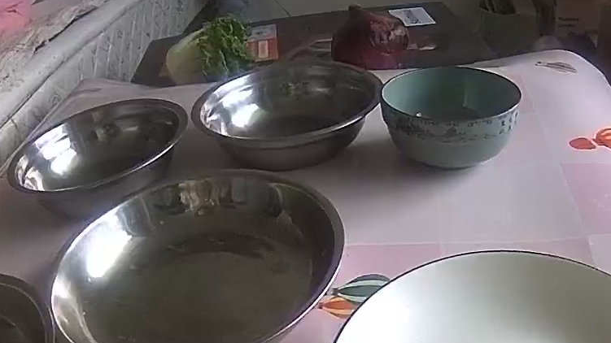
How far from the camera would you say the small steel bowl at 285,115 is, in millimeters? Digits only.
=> 562
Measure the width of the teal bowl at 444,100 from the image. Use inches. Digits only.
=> 4.2
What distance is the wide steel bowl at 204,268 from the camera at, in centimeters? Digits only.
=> 40.3
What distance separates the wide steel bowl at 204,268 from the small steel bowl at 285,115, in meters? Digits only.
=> 0.215
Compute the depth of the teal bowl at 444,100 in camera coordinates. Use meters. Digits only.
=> 0.530
